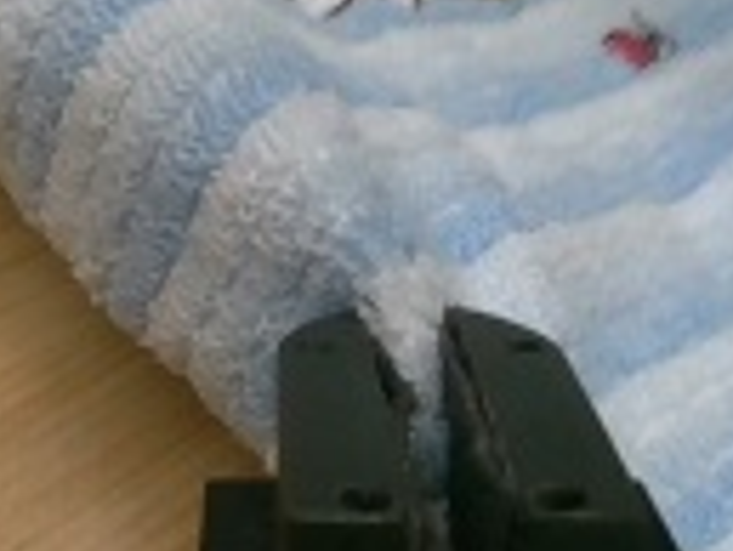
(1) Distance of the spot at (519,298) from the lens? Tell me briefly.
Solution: The distance from the camera to the spot at (519,298) is 124 millimetres.
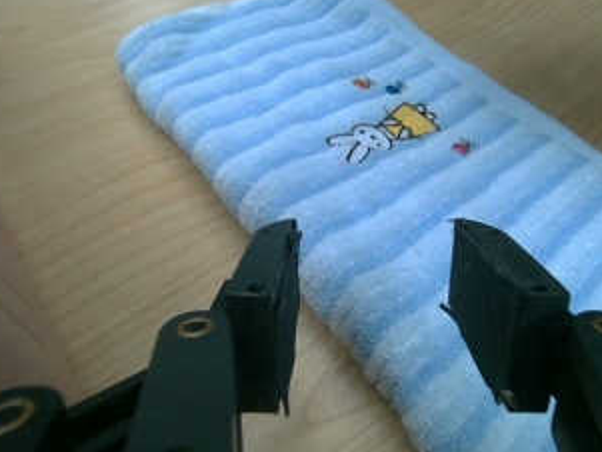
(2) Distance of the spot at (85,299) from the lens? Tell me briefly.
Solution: The distance from the camera to the spot at (85,299) is 162 millimetres.
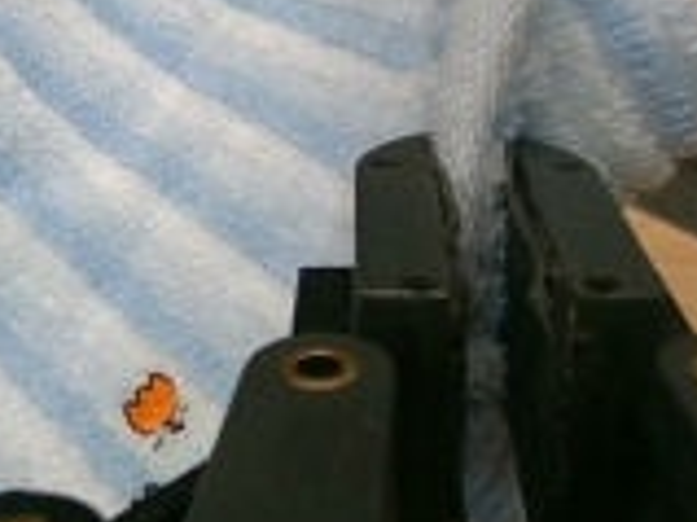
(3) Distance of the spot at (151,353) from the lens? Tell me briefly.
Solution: The distance from the camera to the spot at (151,353) is 130 millimetres.
